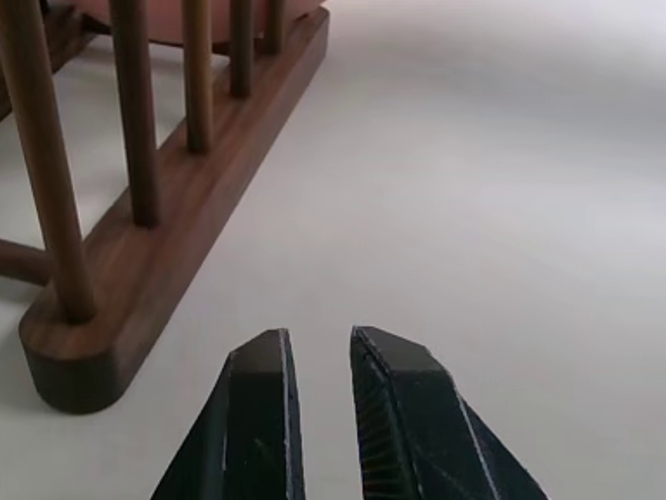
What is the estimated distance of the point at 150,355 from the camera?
0.165 m

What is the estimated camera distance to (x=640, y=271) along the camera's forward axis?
20.5 centimetres

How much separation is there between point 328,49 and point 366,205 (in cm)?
10.7

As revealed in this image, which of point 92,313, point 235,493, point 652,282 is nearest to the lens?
point 235,493

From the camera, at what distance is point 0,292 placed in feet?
0.574

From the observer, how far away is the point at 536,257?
0.676 ft

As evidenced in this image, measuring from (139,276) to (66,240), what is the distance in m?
0.028

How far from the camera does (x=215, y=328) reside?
0.174 metres

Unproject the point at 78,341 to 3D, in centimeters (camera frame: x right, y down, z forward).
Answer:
(-5.6, 2.0, 14.4)

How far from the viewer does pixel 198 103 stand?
0.199 m

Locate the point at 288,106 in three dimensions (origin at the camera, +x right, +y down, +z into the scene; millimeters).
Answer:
(-17, -52, 254)

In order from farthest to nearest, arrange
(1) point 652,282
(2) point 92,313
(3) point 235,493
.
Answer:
(1) point 652,282 > (2) point 92,313 > (3) point 235,493

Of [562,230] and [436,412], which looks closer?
[436,412]

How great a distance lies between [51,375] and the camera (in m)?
0.143

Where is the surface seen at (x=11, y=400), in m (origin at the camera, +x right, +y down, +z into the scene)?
(-0.075, 0.035, 0.150)

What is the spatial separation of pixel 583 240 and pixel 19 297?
0.164 meters

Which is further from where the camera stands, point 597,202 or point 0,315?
point 597,202

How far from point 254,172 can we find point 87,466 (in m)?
0.115

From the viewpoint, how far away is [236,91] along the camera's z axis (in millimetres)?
232

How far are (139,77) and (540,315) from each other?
11.9cm

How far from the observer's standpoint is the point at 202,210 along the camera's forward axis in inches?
7.32

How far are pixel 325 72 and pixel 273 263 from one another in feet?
0.379

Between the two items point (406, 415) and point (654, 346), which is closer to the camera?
point (406, 415)
